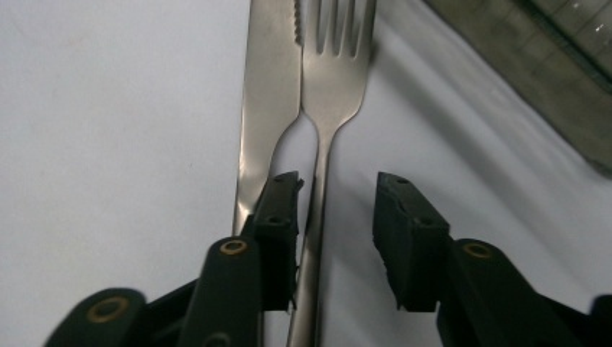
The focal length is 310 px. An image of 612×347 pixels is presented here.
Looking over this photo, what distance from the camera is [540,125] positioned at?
0.358 ft

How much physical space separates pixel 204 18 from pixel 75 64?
0.053 m

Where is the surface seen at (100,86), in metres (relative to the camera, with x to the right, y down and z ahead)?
(-0.078, -0.033, 0.118)

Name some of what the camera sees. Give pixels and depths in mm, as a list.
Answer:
- steel knife (267, 87): 113 mm
- steel fork (339, 65): 110 mm

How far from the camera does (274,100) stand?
0.369 ft

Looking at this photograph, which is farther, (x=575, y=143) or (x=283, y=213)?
(x=575, y=143)

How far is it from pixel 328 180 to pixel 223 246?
2.15 inches

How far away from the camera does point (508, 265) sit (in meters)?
0.062

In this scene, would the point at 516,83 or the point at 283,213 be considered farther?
the point at 516,83

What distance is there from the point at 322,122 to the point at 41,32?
11.3cm

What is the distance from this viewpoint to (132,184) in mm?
119

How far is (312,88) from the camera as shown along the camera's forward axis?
0.112m

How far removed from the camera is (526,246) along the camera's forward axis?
110mm

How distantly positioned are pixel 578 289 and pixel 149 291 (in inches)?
6.12

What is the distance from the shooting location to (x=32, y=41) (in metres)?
0.119

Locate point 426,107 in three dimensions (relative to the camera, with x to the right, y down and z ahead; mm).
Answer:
(43, -23, 112)

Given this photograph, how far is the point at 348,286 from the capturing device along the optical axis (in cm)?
11.5
